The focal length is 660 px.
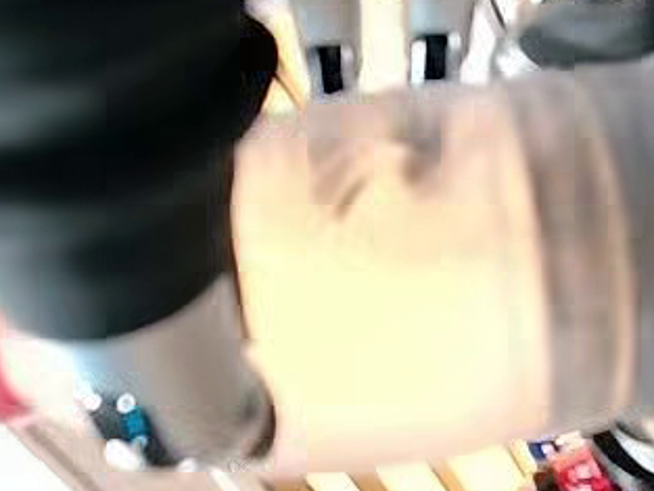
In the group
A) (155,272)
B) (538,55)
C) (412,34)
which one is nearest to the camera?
(155,272)

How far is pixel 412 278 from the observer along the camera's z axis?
10.4 centimetres

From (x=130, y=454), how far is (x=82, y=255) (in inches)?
2.09

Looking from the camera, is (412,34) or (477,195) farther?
(412,34)

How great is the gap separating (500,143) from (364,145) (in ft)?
0.07

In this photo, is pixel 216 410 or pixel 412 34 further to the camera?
pixel 412 34

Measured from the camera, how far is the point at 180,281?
0.293 ft

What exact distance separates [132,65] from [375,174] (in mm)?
52

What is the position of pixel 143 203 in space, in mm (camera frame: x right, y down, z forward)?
(-19, -4, 71)

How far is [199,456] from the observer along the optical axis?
118mm

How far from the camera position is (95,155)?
0.212ft

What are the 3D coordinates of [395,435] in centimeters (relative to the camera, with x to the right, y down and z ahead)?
(1.3, 3.4, 11.7)

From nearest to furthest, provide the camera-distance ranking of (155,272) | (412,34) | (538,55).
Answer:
(155,272)
(538,55)
(412,34)

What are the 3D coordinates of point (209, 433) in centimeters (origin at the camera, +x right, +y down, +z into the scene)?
(-2.0, 3.2, 11.3)

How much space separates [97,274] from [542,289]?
65 millimetres

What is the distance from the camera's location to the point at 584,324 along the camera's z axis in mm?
104

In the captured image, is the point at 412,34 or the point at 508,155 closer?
the point at 508,155

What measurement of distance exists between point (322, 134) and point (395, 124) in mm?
12

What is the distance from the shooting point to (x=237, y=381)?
0.357 feet

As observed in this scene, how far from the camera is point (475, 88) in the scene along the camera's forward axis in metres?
0.11

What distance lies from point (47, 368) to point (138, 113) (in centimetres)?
7.9

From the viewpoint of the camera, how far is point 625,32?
12.0 centimetres

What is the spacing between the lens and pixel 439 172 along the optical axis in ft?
0.34
